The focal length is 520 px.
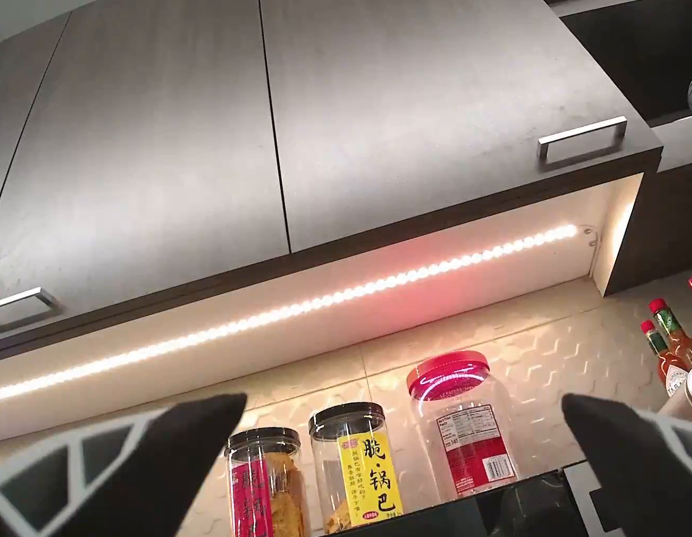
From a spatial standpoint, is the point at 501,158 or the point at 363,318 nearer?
the point at 501,158

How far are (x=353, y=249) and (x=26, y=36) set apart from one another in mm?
1053

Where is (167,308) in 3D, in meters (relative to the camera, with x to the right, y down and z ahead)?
(-0.217, 0.048, 0.630)

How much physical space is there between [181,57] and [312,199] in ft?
1.475

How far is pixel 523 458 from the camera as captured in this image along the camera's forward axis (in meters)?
0.708

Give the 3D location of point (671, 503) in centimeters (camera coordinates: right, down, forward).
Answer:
(4.9, 3.6, 7.0)

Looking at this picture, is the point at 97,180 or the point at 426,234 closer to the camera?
the point at 426,234

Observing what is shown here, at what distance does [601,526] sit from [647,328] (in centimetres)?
39.2

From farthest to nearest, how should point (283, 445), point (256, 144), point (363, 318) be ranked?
point (363, 318)
point (256, 144)
point (283, 445)

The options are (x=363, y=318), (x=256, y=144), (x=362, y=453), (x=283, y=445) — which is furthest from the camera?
(x=363, y=318)

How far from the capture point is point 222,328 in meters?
0.739

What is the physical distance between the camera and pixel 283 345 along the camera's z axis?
31.97 inches

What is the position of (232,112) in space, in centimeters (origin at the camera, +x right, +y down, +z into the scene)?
(-16.9, -22.9, 75.8)

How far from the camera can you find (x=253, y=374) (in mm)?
876

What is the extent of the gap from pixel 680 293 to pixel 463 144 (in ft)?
1.563

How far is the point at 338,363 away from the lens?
0.853 m

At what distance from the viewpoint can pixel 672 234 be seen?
0.698m

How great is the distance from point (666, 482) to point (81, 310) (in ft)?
2.169

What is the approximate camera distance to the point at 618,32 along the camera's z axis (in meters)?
0.824

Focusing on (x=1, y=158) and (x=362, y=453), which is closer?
(x=362, y=453)

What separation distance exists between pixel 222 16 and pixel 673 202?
0.826 meters

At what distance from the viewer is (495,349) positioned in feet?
2.674

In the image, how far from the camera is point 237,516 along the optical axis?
1.929 ft
